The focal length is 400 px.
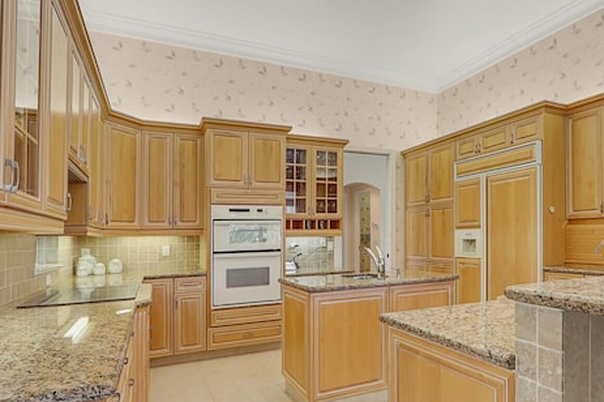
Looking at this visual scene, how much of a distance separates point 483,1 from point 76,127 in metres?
3.66

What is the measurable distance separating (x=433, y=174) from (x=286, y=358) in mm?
3077

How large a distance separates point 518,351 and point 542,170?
10.0 feet

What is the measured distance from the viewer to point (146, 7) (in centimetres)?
421

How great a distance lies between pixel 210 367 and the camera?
389 cm

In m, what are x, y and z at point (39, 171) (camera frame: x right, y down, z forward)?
(-0.99, -0.11, 1.63)

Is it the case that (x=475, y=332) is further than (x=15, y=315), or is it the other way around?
(x=15, y=315)

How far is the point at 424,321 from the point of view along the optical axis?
1471mm

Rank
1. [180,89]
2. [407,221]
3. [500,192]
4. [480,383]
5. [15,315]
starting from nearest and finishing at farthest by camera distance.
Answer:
[480,383], [15,315], [500,192], [180,89], [407,221]

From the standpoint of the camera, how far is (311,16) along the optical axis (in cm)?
422

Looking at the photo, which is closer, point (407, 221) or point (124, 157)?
point (124, 157)

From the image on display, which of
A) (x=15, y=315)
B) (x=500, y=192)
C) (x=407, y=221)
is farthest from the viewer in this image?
(x=407, y=221)

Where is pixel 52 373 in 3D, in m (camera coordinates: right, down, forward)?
(-0.69, 0.49, 1.17)

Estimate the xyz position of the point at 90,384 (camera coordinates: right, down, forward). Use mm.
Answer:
(-545, 481, 1077)

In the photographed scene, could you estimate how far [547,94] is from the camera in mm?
4081

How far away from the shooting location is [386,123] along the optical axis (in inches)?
221

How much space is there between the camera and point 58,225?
198cm

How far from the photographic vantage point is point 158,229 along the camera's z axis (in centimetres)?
428

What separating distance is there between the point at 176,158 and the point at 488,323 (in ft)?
12.2

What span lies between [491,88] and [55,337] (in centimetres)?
505

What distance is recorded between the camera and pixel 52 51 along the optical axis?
1863 millimetres

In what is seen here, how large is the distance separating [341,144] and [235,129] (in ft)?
4.53

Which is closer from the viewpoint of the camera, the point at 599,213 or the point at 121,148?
the point at 599,213
